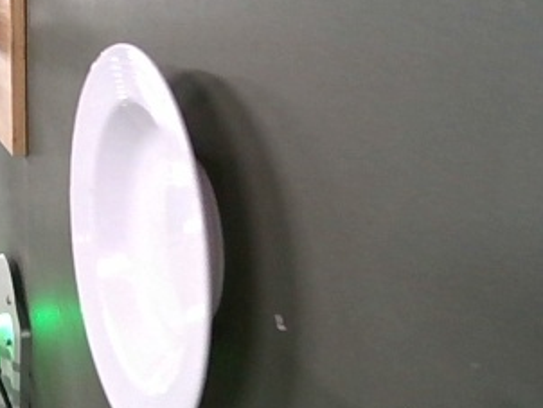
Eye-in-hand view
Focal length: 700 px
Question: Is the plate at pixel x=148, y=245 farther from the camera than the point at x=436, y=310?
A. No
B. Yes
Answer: B. Yes

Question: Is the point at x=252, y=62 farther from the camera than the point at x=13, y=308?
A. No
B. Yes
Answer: A. No

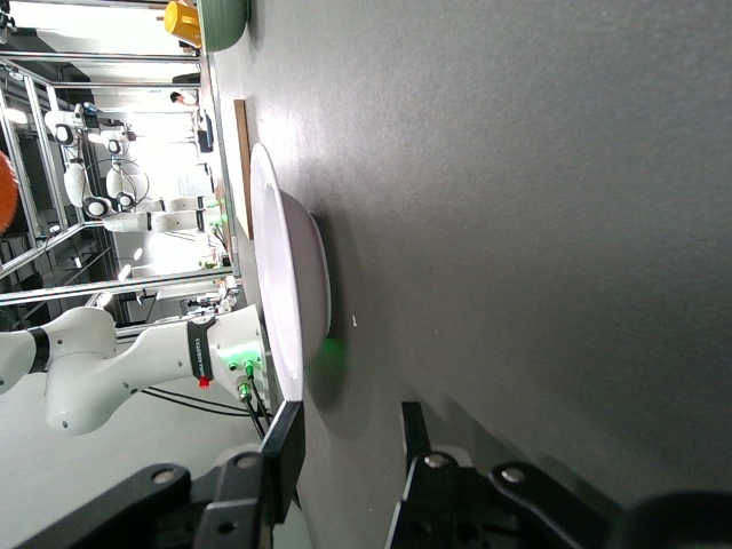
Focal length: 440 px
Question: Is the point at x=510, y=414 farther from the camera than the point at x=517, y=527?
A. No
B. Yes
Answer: B. Yes

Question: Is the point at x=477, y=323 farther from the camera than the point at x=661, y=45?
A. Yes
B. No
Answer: A. Yes

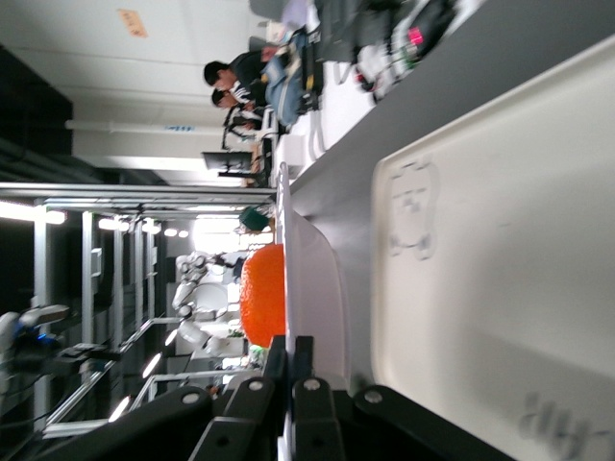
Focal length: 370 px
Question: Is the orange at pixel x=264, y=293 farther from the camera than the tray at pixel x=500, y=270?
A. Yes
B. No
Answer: B. No

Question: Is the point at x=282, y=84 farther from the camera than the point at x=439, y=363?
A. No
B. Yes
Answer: B. Yes

